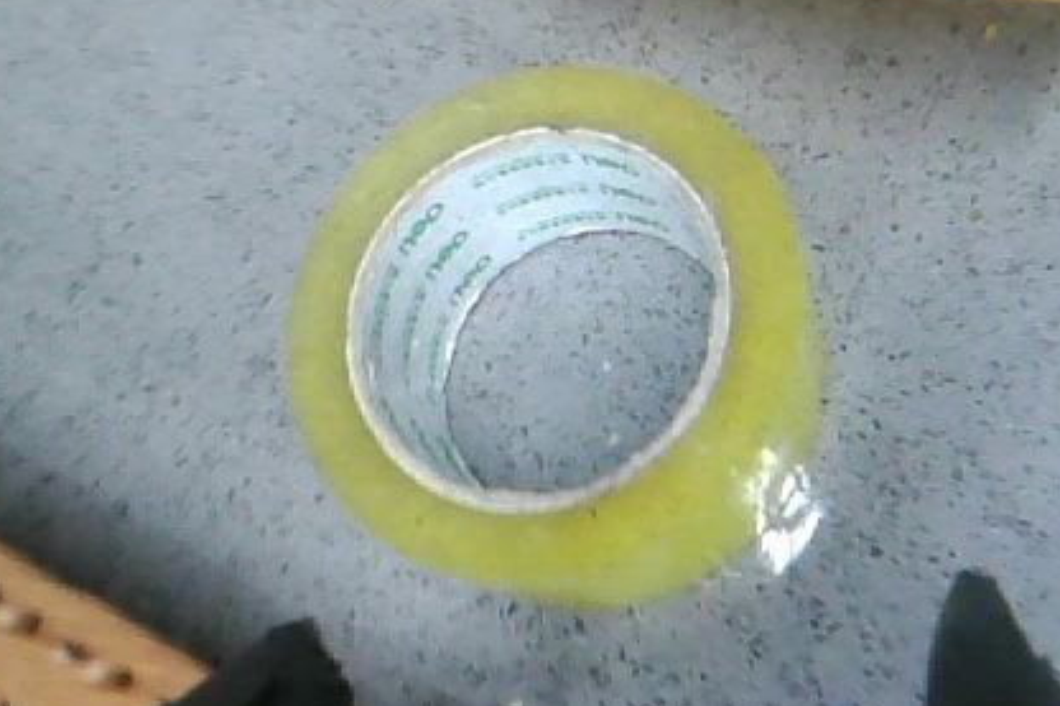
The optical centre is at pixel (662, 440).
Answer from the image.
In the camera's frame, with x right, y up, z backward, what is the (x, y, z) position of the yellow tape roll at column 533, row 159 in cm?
(-2.8, 6.1, -27.2)
